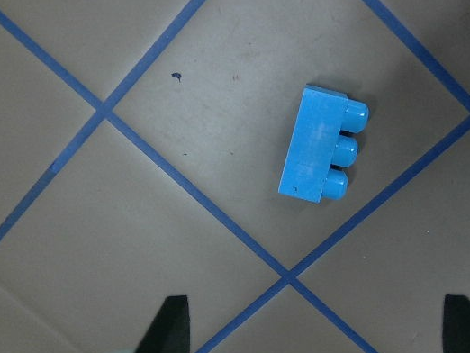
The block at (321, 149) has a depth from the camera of 13.8 in.
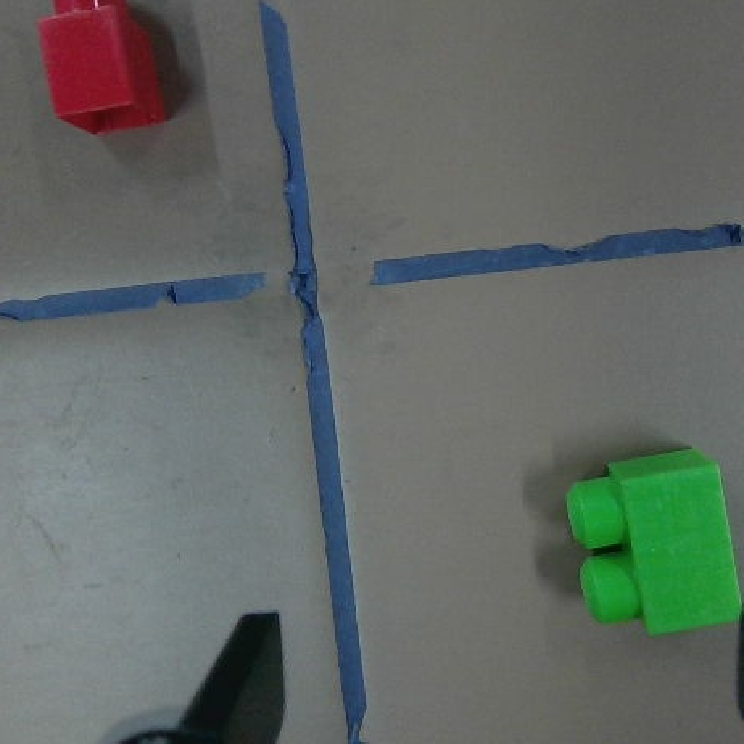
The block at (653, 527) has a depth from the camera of 11.2 in.
